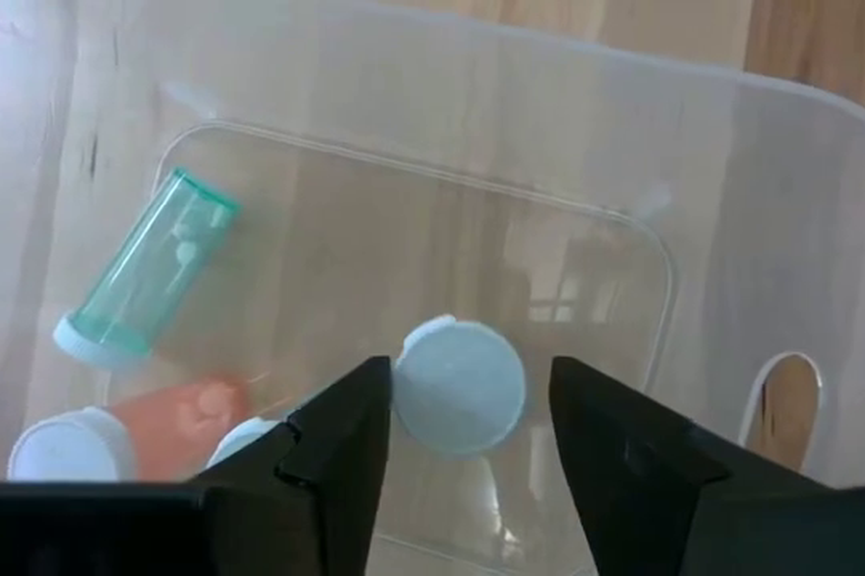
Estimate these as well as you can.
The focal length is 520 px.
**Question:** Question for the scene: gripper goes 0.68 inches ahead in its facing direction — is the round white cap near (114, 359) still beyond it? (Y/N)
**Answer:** Y

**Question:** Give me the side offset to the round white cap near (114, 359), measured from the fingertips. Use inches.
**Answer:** 4 inches to the left

